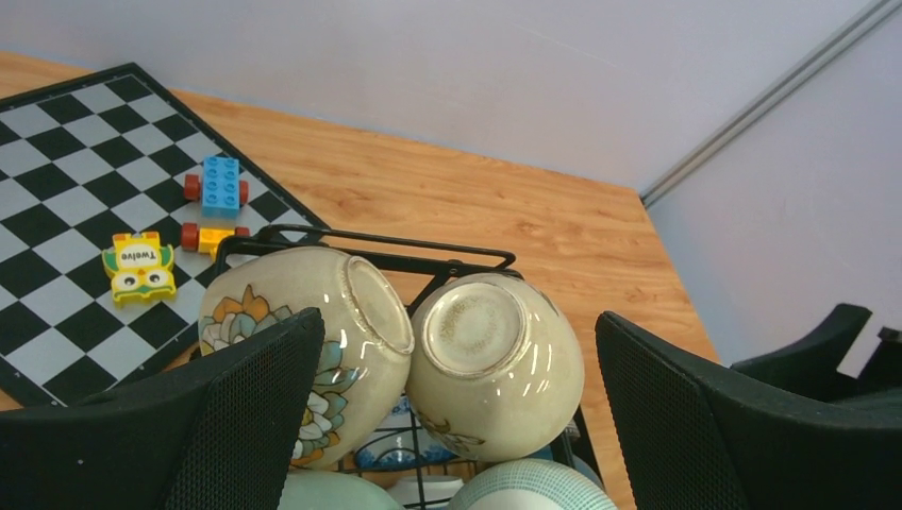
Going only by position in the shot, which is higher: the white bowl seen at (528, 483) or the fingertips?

the fingertips

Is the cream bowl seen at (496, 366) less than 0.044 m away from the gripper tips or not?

no

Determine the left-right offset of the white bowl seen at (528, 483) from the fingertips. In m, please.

0.035 right

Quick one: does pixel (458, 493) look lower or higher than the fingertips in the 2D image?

lower

